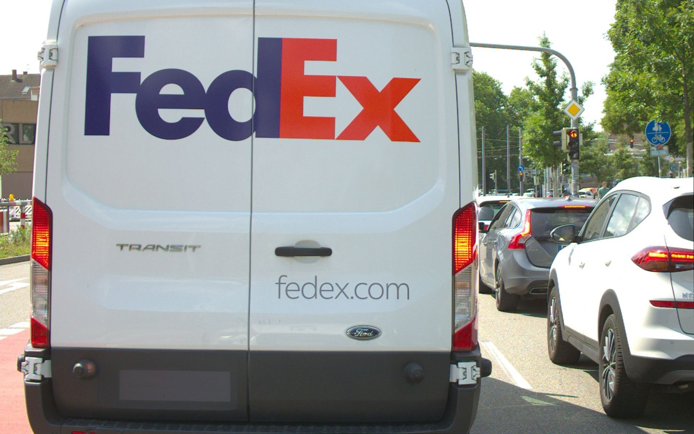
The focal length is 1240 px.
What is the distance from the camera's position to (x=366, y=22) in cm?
522

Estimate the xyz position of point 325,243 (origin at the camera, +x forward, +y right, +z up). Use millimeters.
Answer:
(5169, -79, -129)

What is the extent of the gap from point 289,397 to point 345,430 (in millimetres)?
273

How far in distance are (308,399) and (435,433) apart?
538 mm

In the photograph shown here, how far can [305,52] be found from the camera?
5262 mm

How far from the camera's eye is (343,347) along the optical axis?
5135 mm

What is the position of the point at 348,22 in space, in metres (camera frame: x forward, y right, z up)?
(5.22, 0.01, 0.79)

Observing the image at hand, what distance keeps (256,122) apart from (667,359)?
368 centimetres

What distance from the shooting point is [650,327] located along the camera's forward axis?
7.78 meters

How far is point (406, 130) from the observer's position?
5246 mm

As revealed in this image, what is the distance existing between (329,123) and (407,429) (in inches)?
51.5

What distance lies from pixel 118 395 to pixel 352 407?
992 millimetres

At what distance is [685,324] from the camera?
7.59 meters

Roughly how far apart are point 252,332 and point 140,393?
0.54 m

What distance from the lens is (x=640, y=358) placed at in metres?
7.80

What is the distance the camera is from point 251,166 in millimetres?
5216

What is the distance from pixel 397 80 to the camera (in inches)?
207

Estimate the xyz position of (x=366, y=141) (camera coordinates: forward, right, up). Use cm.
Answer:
(518, 9, 29)
